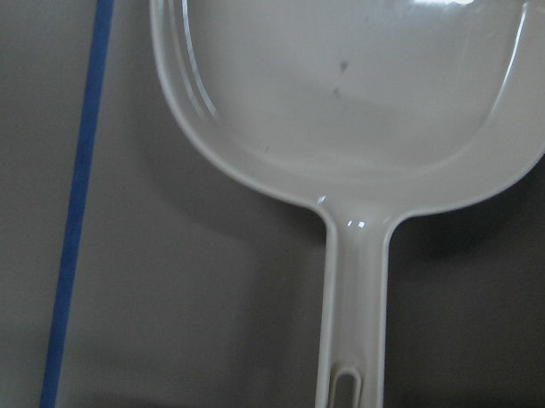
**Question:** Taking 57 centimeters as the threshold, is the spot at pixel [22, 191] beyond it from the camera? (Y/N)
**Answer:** N

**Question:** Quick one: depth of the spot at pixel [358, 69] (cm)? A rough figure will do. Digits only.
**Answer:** 25

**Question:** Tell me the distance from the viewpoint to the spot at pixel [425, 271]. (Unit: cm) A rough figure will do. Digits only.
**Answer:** 27

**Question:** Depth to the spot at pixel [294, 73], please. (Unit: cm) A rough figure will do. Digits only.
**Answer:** 25

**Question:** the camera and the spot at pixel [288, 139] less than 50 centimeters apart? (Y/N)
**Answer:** Y

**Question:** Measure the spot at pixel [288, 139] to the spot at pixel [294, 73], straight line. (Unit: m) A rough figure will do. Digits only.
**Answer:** 0.04

